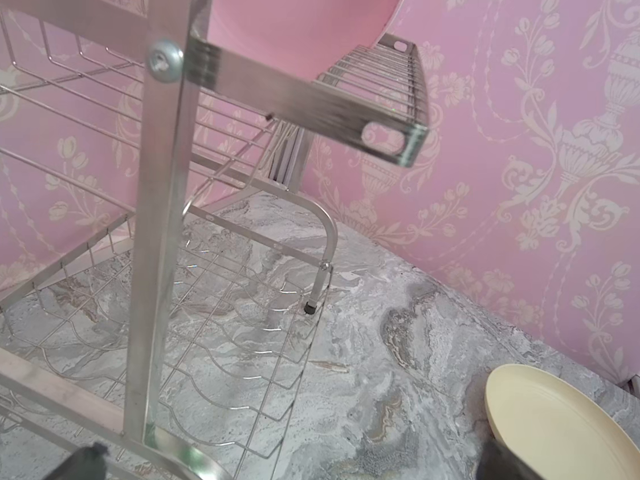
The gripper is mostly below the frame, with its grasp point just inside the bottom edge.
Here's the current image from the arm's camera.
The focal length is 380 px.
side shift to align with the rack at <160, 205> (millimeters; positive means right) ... -42
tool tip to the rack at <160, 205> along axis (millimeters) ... 59
